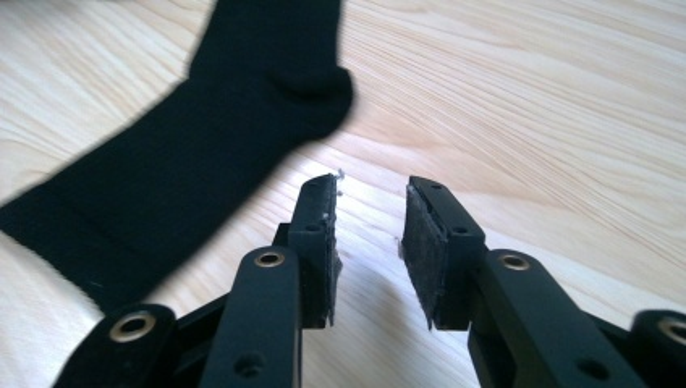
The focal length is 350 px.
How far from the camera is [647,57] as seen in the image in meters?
0.198

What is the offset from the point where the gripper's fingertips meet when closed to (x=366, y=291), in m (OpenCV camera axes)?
(-0.001, 0.025, 0.007)

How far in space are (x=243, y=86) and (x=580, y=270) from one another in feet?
0.542

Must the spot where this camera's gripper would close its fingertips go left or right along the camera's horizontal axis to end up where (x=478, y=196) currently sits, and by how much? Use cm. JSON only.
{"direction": "right", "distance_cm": 4.6}

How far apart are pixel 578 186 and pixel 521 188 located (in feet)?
0.079

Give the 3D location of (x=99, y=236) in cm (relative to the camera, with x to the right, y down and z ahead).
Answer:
(-9.0, 1.6, 13.0)

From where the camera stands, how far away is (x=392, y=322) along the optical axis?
11.4 cm

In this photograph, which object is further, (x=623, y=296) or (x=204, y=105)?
(x=204, y=105)

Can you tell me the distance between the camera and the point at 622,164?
0.152 m

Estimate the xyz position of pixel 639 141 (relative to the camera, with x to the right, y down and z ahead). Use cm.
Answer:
(13.7, -2.5, 16.0)

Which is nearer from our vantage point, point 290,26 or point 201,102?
point 201,102

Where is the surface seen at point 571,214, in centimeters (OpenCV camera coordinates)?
(9.1, 0.8, 13.7)

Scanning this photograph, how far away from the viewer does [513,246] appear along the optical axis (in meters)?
0.129

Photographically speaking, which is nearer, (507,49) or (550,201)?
(550,201)

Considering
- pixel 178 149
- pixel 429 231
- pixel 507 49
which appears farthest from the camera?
pixel 507 49

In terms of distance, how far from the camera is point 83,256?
0.126 metres

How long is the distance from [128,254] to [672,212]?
0.209m

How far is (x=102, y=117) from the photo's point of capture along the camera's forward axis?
6.62 inches

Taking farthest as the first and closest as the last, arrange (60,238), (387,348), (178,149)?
(178,149), (60,238), (387,348)

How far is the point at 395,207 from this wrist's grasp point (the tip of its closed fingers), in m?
0.029

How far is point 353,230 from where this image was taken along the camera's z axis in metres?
0.133

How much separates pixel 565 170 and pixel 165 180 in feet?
0.556

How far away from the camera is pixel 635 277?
0.123m

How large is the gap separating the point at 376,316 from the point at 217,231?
66 millimetres

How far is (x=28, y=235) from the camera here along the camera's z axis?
131mm

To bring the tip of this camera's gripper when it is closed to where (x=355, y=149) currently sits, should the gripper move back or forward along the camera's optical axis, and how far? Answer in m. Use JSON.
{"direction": "forward", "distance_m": 0.044}

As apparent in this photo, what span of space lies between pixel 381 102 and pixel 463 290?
0.390 feet
